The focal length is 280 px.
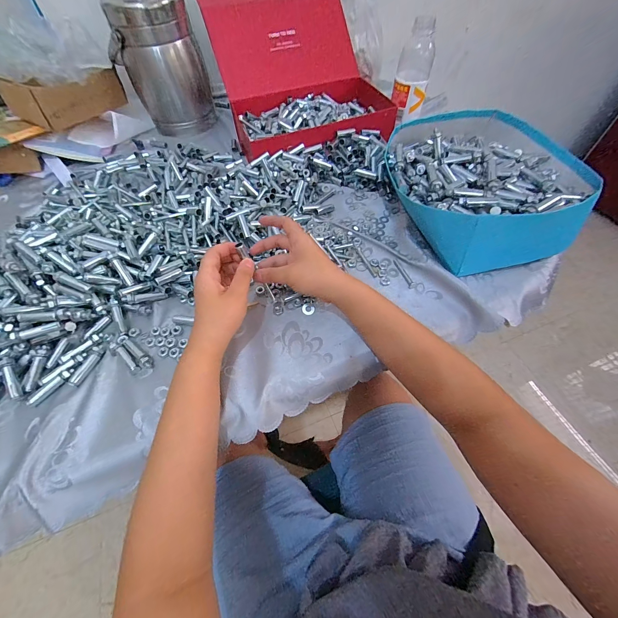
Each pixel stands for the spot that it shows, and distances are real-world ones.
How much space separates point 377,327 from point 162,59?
2.278 ft

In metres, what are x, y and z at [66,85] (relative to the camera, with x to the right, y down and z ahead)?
(-0.464, -0.428, 0.539)

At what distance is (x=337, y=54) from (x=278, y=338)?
0.649m

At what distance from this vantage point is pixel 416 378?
316 millimetres

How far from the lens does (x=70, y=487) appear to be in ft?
0.980

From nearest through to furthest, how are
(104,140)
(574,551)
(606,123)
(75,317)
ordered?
1. (574,551)
2. (75,317)
3. (104,140)
4. (606,123)

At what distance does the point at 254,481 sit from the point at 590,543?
41.0 centimetres

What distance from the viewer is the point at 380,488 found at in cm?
44.1

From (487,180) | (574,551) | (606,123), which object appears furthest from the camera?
(606,123)

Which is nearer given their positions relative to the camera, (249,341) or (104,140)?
(249,341)

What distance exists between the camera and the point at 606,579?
0.679 ft

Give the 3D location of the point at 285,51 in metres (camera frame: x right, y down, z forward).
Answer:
(-0.051, -0.549, 0.600)

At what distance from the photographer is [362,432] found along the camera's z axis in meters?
0.518

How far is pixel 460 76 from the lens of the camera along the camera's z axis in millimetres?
1166

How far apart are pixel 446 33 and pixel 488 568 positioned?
1.498 m

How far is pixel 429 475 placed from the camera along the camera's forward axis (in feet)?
1.411

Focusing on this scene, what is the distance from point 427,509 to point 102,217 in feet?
2.189

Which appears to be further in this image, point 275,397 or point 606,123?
point 606,123

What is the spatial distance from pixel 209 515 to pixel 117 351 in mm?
225

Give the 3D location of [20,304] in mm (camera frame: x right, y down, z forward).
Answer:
(-365, -6, 356)

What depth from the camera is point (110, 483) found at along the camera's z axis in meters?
0.306

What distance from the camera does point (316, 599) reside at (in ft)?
1.071
